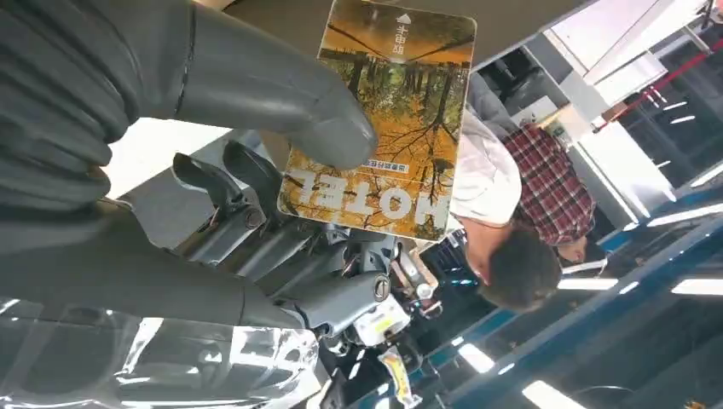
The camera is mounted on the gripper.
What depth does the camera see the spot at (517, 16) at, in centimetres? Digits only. 29.3
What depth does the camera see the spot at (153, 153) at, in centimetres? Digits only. 54.3
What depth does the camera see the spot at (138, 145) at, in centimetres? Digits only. 50.7
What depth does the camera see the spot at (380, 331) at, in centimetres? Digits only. 197.2
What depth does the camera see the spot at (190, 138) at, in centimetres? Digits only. 55.5
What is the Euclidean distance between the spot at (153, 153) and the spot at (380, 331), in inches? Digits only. 65.5
